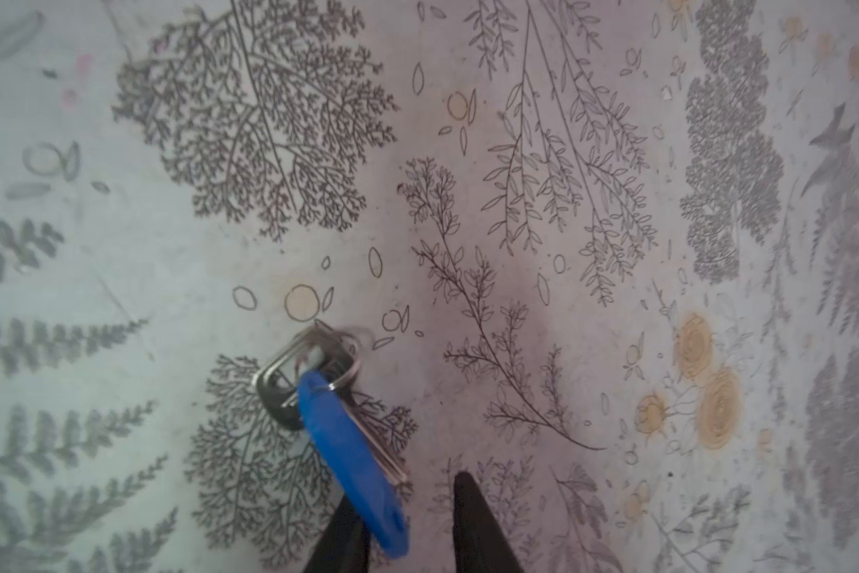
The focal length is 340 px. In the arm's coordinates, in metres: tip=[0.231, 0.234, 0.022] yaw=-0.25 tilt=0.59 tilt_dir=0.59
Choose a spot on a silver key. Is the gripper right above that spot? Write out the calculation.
Silver key: at (290, 379)
Spot straight below the gripper: (394, 476)
Offset right in the image ~ -0.030 m
Offset up in the image ~ 0.031 m
Image right, in the arm's axes = (cos(yaw), sin(yaw)) = (cos(-0.25), sin(-0.25)) = (0.969, -0.247)
Image up, in the arm's axes = (-sin(yaw), cos(yaw)) = (0.247, 0.969)
Move = offset right * image right + offset up * image up = -0.030 * (0.969, -0.247) + 0.031 * (0.247, 0.969) = (-0.021, 0.037) m
New position = tip + move = (0.231, 0.234) + (-0.021, 0.037) = (0.210, 0.271) m
Distance to move = sqrt((-0.021)**2 + 0.037**2) = 0.043 m
Lined up (within 0.02 m)? 0.043 >= 0.02, so no
